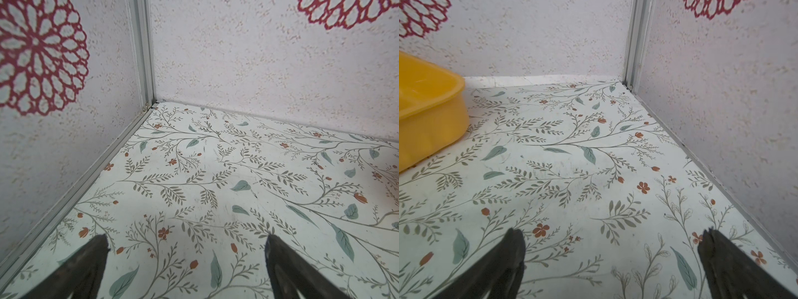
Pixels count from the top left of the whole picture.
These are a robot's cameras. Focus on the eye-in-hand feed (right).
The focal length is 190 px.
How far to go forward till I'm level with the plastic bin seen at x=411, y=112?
12cm.

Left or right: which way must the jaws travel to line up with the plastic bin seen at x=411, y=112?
Left.

